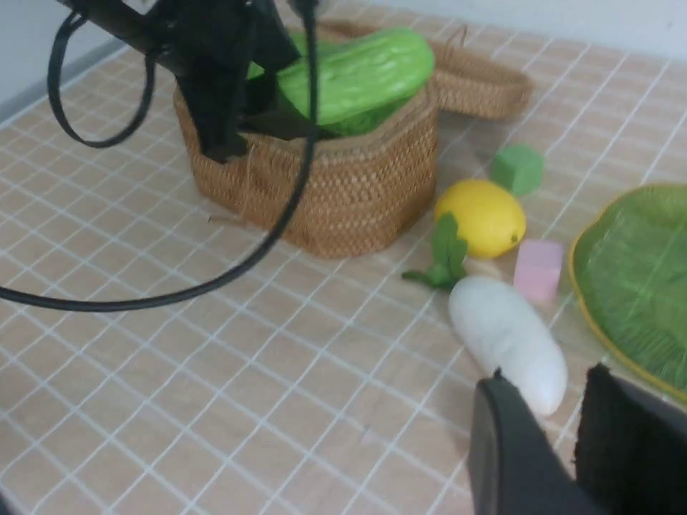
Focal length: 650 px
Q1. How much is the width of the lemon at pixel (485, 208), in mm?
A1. 77 mm

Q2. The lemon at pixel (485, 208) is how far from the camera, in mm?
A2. 570 mm

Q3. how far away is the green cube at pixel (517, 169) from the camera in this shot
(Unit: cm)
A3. 63.6 cm

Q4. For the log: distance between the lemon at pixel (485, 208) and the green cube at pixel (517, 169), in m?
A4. 0.094 m

